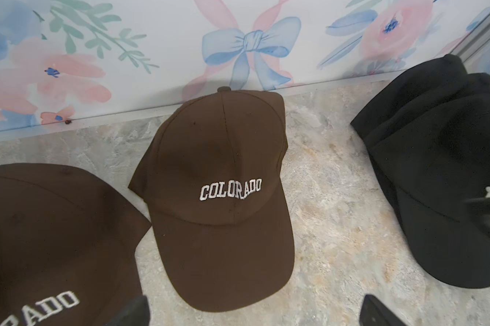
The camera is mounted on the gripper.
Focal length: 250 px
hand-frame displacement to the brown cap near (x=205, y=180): left by 0.053 m, then down by 0.045 m, then forward by 0.165 m
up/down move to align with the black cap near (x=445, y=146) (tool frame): down by 0.042 m
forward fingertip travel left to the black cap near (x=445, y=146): 0.244 m
